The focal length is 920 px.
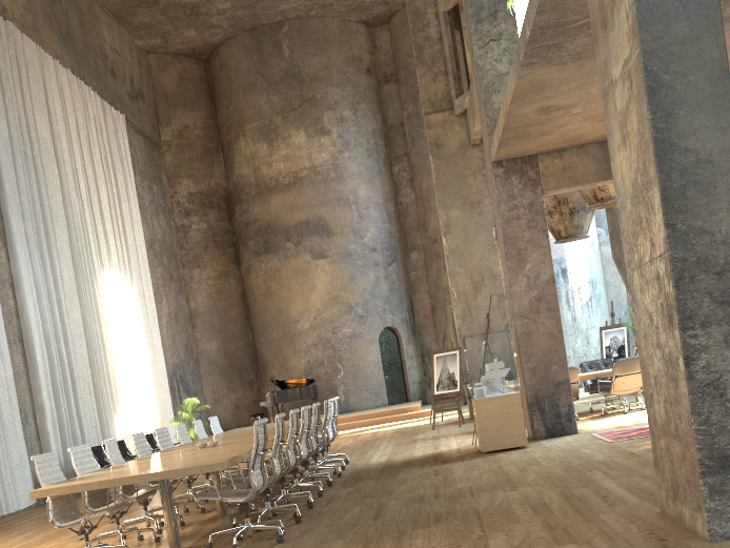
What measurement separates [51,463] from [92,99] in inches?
600

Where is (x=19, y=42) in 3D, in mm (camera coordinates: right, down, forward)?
(-6429, -4252, 17793)

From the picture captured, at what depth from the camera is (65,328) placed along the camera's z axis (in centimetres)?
1695

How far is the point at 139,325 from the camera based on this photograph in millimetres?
21578

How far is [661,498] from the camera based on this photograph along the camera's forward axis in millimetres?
6184

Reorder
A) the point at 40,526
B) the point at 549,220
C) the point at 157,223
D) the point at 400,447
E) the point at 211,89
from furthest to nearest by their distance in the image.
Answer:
the point at 211,89 → the point at 157,223 → the point at 549,220 → the point at 400,447 → the point at 40,526

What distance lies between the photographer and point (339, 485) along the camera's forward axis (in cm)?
1086

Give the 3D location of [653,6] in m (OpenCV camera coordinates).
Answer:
(1.56, -1.42, 5.45)

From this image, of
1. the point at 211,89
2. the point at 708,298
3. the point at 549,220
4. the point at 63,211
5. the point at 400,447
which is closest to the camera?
the point at 708,298

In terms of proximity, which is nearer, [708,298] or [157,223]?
[708,298]

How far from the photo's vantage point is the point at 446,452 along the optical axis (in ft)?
42.5

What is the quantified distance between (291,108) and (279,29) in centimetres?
222

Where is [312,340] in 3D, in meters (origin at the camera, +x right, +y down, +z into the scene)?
(-1.49, 1.89, 26.66)

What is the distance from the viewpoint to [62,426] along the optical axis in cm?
1587

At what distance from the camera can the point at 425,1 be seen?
68.1 feet

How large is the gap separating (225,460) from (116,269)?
1451 centimetres

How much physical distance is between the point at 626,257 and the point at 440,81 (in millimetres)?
14716

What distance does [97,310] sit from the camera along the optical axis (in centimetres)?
1890

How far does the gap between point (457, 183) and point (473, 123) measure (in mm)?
1748

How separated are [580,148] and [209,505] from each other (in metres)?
6.87

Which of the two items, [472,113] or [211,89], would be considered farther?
[211,89]

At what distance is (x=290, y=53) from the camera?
90.2ft

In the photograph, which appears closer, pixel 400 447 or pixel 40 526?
pixel 40 526
